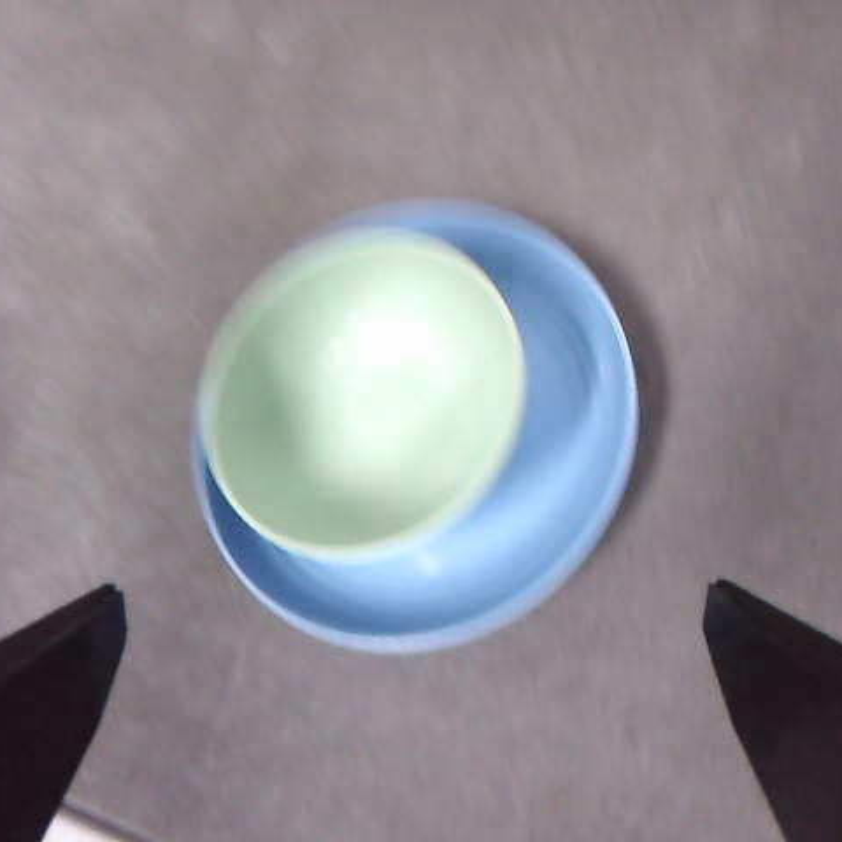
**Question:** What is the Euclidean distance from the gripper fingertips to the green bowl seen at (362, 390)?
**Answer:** 0.246 meters

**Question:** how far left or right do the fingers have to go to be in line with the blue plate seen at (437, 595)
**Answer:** right by 0.010 meters

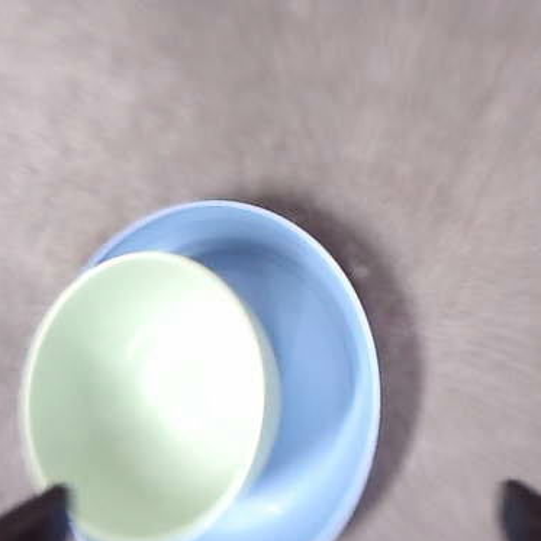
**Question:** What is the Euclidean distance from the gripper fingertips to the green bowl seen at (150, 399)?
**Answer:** 0.245 meters

